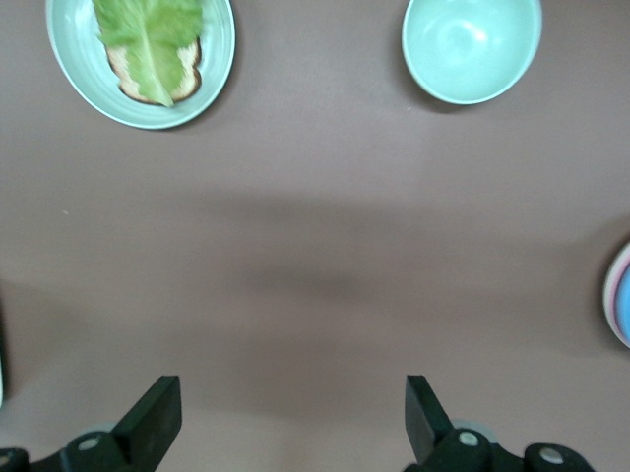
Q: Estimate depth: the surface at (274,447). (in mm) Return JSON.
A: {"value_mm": 568}
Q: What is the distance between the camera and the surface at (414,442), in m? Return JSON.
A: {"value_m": 0.134}
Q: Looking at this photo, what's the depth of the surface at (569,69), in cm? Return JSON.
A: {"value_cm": 42.7}
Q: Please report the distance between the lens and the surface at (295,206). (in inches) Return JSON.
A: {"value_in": 18.6}
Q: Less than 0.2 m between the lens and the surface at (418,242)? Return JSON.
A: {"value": false}
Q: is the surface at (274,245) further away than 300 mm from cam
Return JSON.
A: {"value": true}
